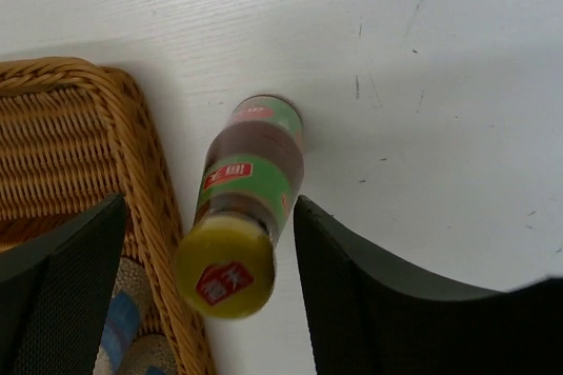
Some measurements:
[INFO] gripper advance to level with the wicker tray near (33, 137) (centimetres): 14
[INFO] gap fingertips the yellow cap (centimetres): 3
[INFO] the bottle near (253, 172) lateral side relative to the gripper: right
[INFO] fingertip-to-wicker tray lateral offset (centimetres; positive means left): 15
